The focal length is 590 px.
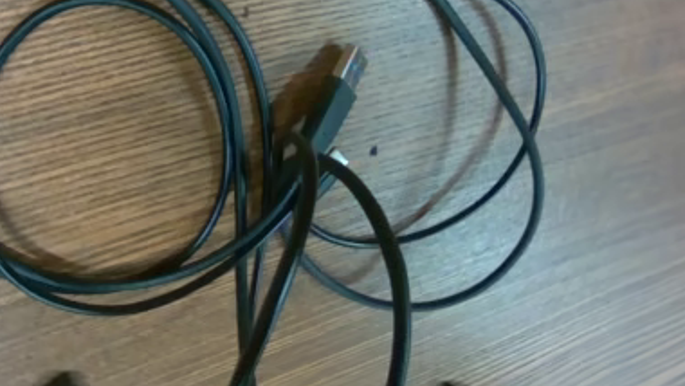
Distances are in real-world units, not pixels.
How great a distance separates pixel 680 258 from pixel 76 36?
370 mm

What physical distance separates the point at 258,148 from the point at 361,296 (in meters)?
0.081

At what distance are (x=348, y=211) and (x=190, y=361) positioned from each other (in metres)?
0.086

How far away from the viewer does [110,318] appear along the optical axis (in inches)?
7.81

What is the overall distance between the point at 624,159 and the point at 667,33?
6.2cm

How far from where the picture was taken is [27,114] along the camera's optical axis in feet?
0.519

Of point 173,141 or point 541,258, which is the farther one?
point 541,258

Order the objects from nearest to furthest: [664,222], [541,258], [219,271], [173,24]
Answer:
[173,24] → [219,271] → [541,258] → [664,222]

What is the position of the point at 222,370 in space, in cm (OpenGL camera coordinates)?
(-4.9, -7.3, -23.5)

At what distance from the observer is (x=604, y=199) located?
0.319 meters

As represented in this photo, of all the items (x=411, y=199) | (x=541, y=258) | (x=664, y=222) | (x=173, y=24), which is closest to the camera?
(x=173, y=24)

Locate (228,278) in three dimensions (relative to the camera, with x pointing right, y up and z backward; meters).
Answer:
(-0.044, -0.032, -0.217)

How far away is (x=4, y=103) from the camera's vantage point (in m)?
0.154

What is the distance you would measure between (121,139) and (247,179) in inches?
1.81

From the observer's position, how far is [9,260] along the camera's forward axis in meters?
0.167

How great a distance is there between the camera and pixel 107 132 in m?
0.172

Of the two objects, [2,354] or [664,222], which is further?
[664,222]

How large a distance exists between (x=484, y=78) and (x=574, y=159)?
0.258 ft

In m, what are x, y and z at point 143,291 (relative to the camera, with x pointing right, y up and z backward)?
(-0.071, -0.035, -0.200)

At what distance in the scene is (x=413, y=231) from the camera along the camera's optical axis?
0.258 meters

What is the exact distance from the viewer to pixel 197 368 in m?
0.228

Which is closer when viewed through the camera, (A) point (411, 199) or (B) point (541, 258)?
(A) point (411, 199)

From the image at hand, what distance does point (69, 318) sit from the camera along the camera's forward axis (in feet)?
0.624
